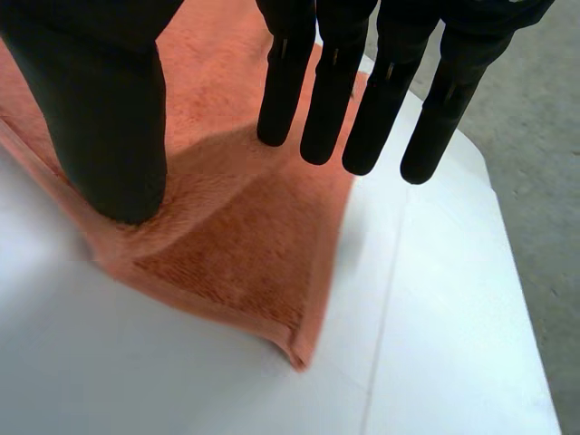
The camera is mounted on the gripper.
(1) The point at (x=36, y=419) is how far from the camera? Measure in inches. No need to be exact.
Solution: roughly 4 inches
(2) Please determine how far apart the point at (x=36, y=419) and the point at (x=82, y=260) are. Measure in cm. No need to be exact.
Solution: roughly 5 centimetres
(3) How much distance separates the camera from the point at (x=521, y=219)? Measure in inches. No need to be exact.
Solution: roughly 25 inches
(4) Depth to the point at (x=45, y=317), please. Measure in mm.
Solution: roughly 106 millimetres
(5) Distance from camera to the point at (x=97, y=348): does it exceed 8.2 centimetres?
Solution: yes
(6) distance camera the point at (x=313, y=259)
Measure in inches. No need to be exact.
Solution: roughly 7 inches
